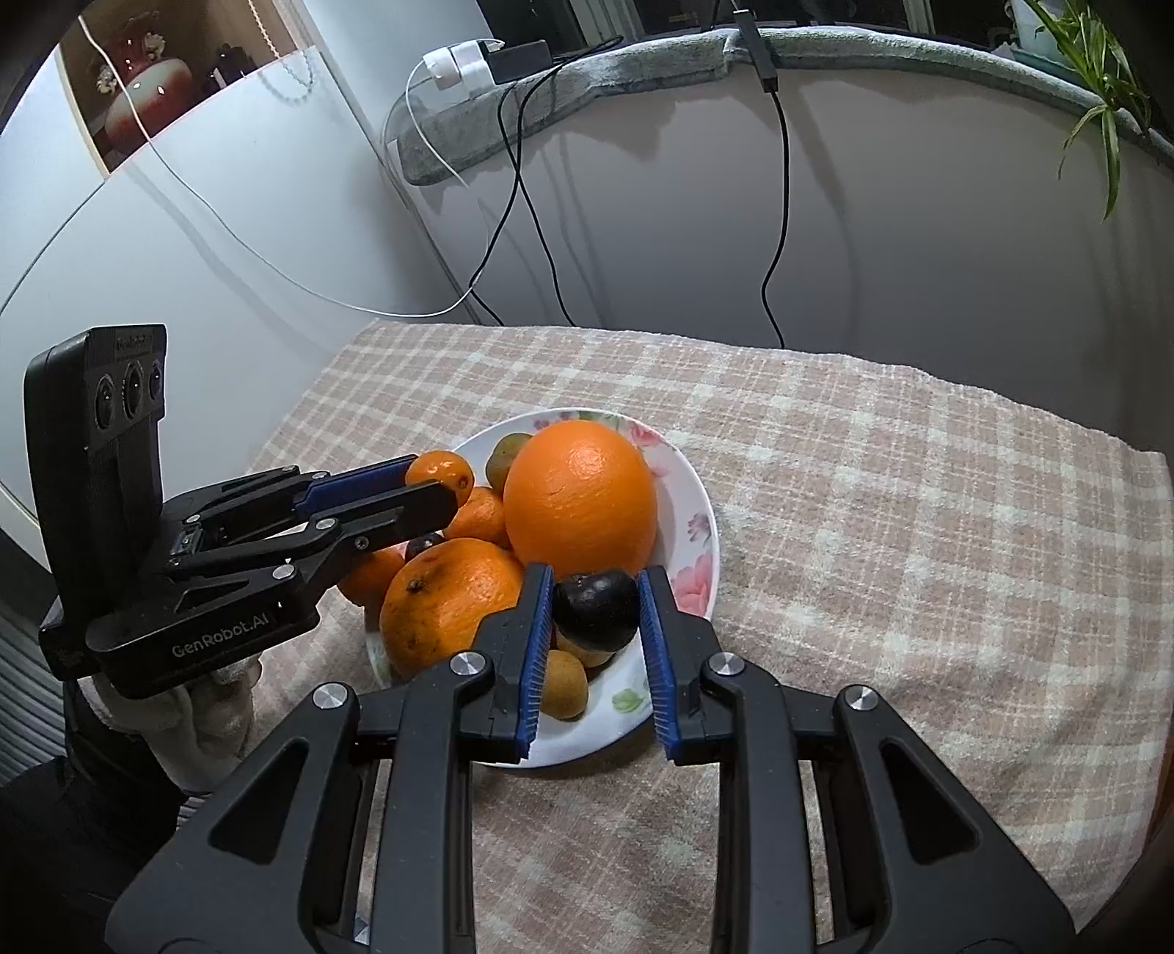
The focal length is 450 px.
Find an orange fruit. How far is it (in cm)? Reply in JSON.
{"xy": [580, 494], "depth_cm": 16.3}
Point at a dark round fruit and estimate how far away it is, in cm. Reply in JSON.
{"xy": [596, 607], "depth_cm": 11.9}
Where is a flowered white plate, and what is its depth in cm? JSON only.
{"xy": [687, 531], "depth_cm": 18.5}
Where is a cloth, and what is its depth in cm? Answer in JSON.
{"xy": [952, 548], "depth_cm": 15.9}
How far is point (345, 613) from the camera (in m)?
0.249
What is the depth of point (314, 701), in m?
0.061
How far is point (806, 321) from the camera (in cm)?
39.7
